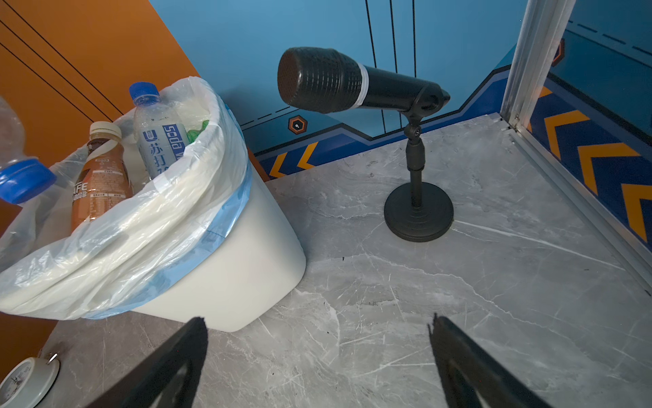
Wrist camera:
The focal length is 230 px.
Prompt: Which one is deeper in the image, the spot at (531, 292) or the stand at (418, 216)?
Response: The stand at (418, 216).

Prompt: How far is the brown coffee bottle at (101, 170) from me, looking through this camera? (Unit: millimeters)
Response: 280 millimetres.

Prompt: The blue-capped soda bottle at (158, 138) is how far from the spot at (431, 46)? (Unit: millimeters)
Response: 467 millimetres.

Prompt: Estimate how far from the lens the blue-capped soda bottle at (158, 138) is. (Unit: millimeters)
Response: 286 millimetres.

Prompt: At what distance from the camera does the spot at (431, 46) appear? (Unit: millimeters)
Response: 417 millimetres.

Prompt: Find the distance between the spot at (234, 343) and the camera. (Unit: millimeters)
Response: 391 millimetres.

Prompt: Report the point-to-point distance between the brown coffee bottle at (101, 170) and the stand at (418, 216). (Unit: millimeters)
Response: 456 millimetres.

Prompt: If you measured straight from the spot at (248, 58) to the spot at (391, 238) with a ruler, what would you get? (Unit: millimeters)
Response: 400 millimetres.

